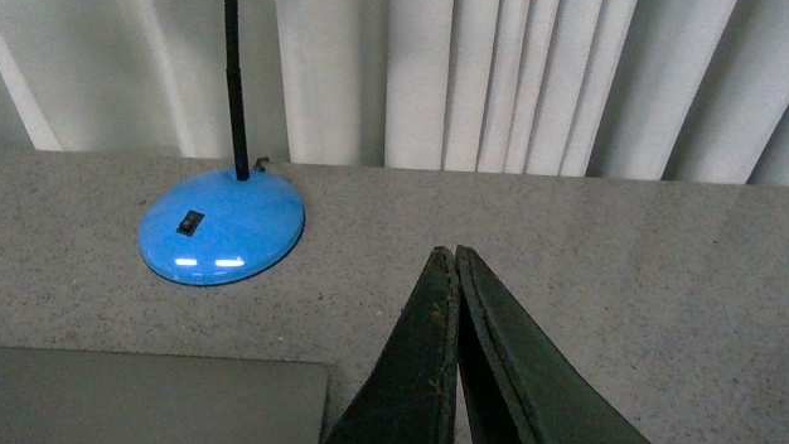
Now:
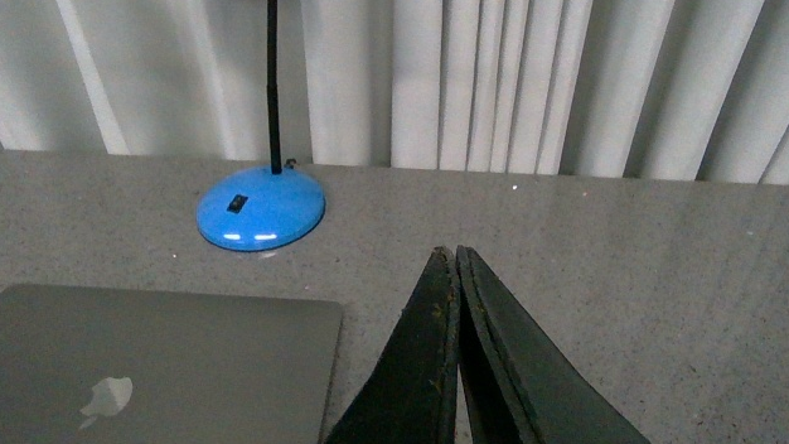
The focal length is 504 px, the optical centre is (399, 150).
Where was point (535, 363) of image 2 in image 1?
on the gripper
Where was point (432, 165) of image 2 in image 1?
[436, 165]
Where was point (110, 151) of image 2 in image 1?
[36, 146]
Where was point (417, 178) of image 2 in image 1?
[418, 182]
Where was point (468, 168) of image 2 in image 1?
[479, 168]
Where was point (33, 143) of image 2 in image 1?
out of view
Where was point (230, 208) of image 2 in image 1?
[180, 229]
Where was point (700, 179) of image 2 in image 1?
[753, 183]
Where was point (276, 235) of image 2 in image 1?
[242, 261]
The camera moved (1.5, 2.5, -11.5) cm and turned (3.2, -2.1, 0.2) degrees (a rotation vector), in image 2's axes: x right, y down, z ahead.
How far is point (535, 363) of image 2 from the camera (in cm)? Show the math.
Match in image 1: it moves with the camera, so can't triangulate
Depth ≈ 6.8 cm
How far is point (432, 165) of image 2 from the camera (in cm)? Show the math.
Match in image 1: (436, 165)
Lens distortion: small
Corrected for the turn = (436, 165) rotated by (-3.2, 2.1, -0.2) degrees = (455, 193)
Shift in y = 193 - 165 = 28 px
Pixels from centre = 193 - 150 = 43 px
Depth = (focal length * move down - pixels from centre * move ahead) / shift = (504 * 2.5 - 43 * (-11.5)) / 28 = (1260 - (-494.5)) / 28 = 1754.5 / 28 = 62.7 cm
